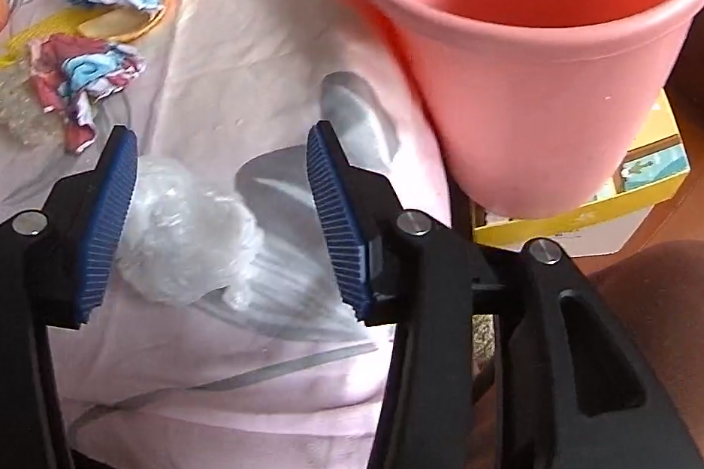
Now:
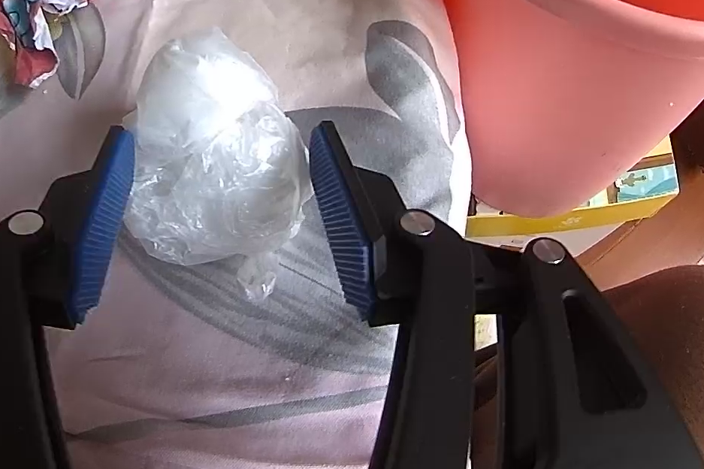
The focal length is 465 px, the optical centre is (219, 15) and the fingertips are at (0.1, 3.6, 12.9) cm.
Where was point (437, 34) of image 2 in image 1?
[381, 76]
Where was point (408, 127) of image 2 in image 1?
[351, 153]
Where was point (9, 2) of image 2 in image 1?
[62, 89]
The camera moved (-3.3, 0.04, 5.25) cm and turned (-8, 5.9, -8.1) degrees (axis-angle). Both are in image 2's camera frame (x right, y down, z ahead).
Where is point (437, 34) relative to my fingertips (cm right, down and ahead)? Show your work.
Match in image 1: (381, 76)
Lens distortion: too large to triangulate
Estimated depth ≈ 16.1 cm
Right of the camera ≈ 8.2 cm
Down from the camera ≈ 0.7 cm
From the fingertips = (right, down, depth) - fingertips = (8.2, 0.7, 16.1) - (0.1, 3.6, 12.9) = (8.1, -2.9, 3.2) cm
Would the fingertips close on that exact spot? no
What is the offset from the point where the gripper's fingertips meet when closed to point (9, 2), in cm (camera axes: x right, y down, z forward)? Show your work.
Match in image 1: (62, 89)
Lens distortion: too large to triangulate
Estimated depth ≈ 21.0 cm
Right of the camera ≈ -10.2 cm
Down from the camera ≈ -0.6 cm
From the fingertips = (right, down, depth) - fingertips = (-10.2, -0.6, 21.0) - (0.1, 3.6, 12.9) = (-10.3, -4.2, 8.1) cm
Would the fingertips close on that exact spot? no
